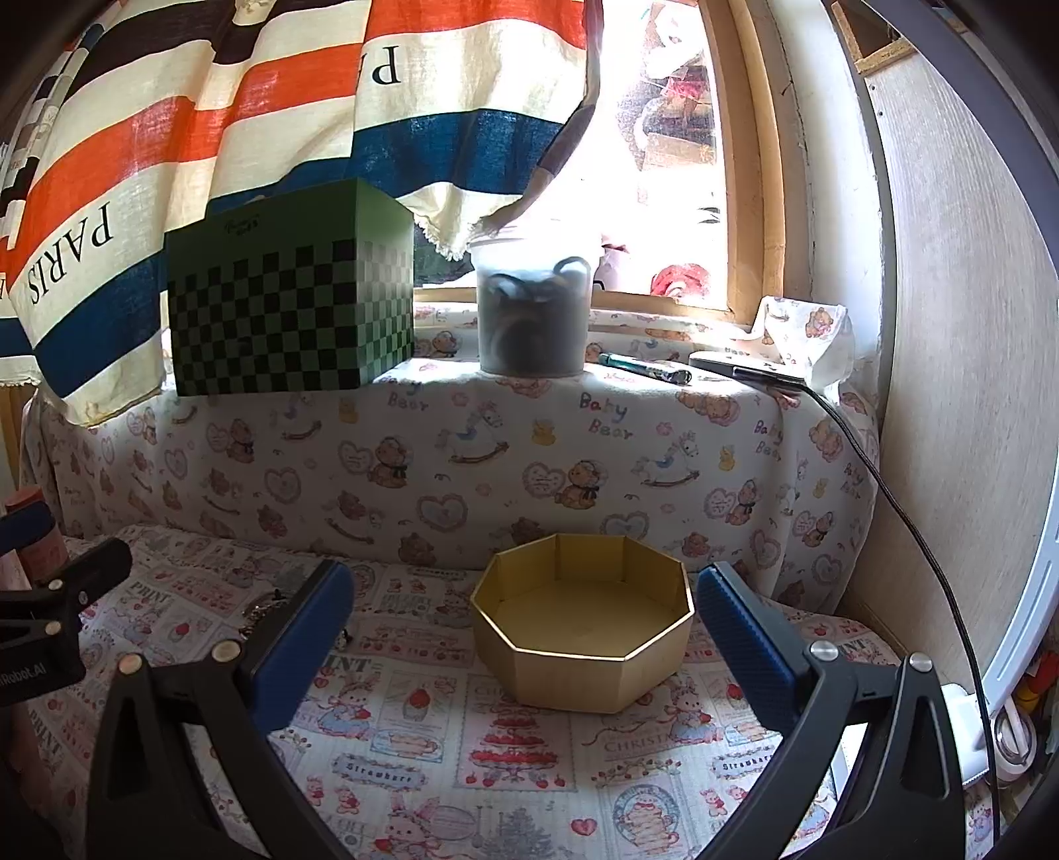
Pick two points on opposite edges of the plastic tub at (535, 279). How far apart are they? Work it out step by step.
Physical size ≈ 7.7 cm
Edges: (478, 306), (589, 297)
Size in the image = √((589 - 478)² + (306 - 297)²) = 111 px
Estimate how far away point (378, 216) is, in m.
0.23
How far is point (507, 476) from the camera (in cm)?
27.4
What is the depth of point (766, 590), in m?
0.27
